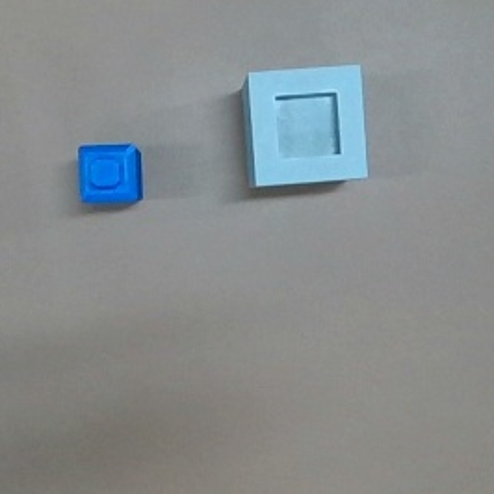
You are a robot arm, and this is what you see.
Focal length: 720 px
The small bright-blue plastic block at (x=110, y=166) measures 0.050 meters across.
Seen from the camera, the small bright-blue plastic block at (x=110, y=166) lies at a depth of 0.570 meters.
